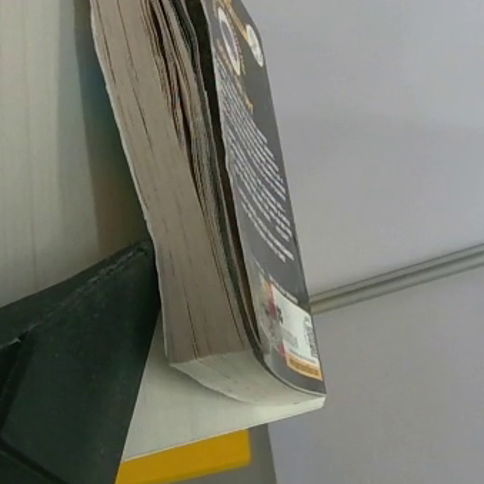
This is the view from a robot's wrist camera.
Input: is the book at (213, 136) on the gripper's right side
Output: No.
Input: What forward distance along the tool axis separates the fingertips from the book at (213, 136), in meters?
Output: 0.031 m.
